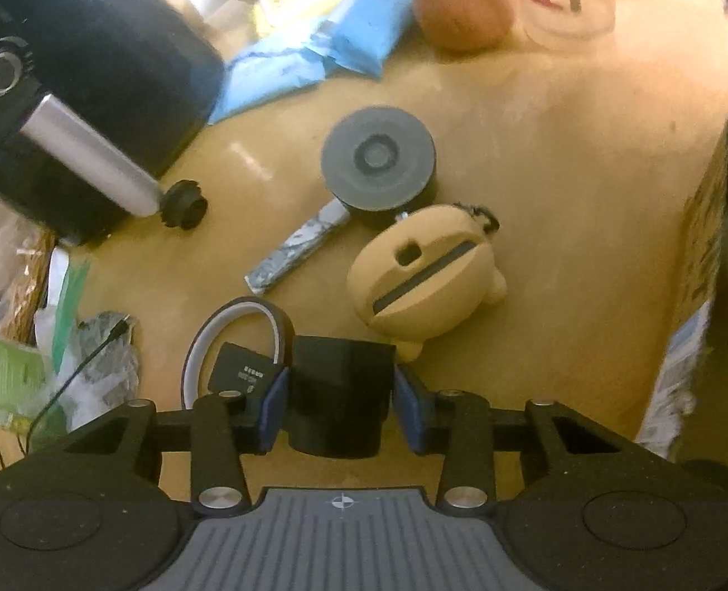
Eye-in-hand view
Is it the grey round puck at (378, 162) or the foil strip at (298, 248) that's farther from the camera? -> foil strip
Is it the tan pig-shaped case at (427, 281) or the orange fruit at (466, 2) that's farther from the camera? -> orange fruit
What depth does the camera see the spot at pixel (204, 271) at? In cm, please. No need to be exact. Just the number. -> 28
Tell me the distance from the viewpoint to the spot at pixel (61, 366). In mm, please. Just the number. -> 261
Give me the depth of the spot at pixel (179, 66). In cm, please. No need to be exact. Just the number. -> 30
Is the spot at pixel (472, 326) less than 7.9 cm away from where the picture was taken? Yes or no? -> no
